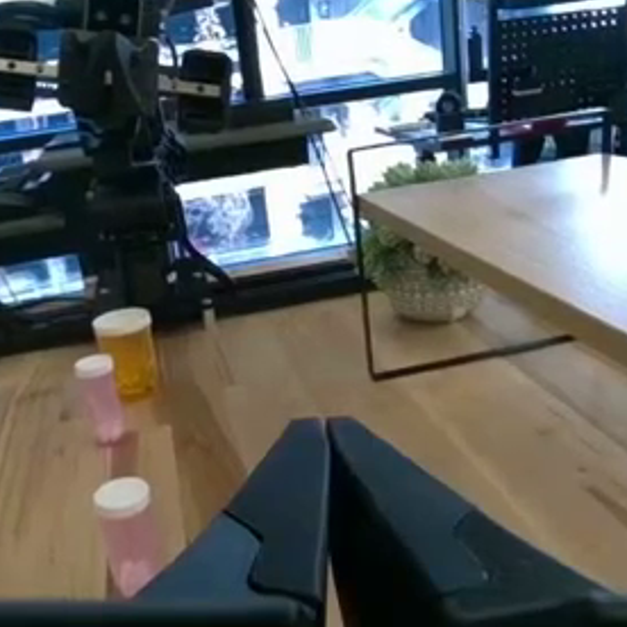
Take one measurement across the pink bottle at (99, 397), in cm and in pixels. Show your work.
Actual span ≈ 6.7 cm
Opposite edges: (91, 355), (109, 442)
Span in the image = √((109 - 91)² + (442 - 355)²) = 89 px
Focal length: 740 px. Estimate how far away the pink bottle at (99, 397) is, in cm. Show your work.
Depth = focal length × actual span / span in the image = 740 × 6.7 / 89 = 55.7 cm
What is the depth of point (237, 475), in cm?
47.3
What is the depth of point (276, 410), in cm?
55.2
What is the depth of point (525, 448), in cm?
45.9
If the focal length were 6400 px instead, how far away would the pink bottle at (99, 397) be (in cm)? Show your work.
Depth = focal length × actual span / span in the image = 6400 × 6.7 / 89 = 481.8 cm
